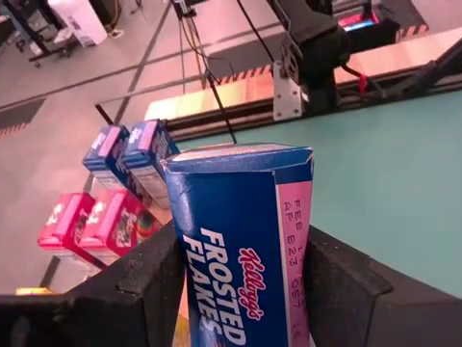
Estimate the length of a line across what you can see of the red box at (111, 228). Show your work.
Actual size ≈ 8.0 cm
Opposite edges: (89, 252), (139, 201)
Apparent size = √((139 − 89)² + (252 − 201)²) = 71 px
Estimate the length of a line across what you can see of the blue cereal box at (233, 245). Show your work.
Actual size ≈ 3.3 cm
Opposite edges: (181, 245), (306, 245)
Apparent size = 306 − 181 = 125 px
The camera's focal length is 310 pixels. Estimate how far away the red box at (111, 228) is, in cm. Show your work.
Depth = focal length × actual size / apparent size = 310 × 8.0 / 71 = 34.9 cm
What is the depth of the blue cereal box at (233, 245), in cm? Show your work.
Depth = focal length × actual size / apparent size = 310 × 3.3 / 125 = 8.2 cm
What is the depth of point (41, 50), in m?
3.856
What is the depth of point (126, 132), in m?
0.462
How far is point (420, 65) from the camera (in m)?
0.532
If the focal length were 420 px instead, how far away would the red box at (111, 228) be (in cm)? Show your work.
Depth = focal length × actual size / apparent size = 420 × 8.0 / 71 = 47.3 cm
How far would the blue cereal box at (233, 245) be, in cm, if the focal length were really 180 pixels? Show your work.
Depth = focal length × actual size / apparent size = 180 × 3.3 / 125 = 4.8 cm
